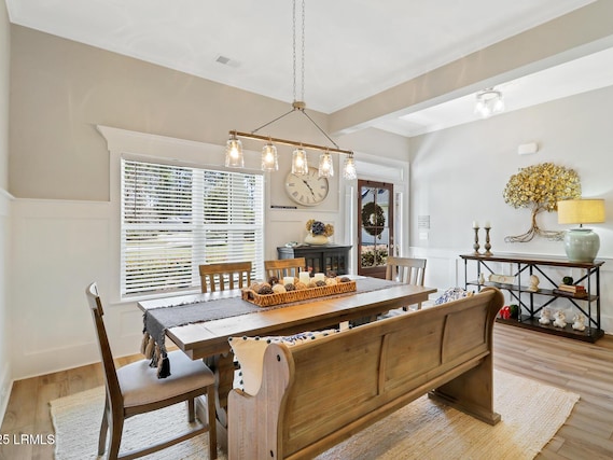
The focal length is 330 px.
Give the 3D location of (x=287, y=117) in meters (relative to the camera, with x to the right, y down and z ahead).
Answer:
(-0.25, -1.50, 4.47)

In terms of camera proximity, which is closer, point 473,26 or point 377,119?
point 473,26

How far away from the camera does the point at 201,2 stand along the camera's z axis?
2.60 meters

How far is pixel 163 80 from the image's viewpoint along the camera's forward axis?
11.6ft

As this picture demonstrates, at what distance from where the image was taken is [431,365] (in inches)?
74.7

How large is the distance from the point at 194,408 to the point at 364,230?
396 centimetres

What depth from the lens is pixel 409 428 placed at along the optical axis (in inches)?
85.4

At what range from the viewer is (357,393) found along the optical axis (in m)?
1.53

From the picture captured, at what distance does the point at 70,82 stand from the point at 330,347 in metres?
3.35

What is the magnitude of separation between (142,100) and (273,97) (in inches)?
61.9

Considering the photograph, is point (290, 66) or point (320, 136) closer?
point (290, 66)

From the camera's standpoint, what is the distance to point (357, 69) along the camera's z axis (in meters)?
3.65

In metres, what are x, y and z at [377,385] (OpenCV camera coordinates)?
(0.35, 0.75, 1.61)

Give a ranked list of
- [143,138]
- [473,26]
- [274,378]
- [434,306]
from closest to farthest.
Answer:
1. [274,378]
2. [434,306]
3. [473,26]
4. [143,138]

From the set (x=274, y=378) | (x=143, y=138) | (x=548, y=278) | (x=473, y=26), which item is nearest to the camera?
(x=274, y=378)

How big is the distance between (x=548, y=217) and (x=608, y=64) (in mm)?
1808

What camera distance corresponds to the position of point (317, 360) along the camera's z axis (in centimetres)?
133

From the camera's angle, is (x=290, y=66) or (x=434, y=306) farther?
(x=290, y=66)

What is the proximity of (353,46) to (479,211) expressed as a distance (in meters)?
3.28

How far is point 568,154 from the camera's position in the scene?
164 inches

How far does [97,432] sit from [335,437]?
167cm

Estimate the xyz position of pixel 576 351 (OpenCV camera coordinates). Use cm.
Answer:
(278, 125, 335)

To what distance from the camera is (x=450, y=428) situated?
2.16m
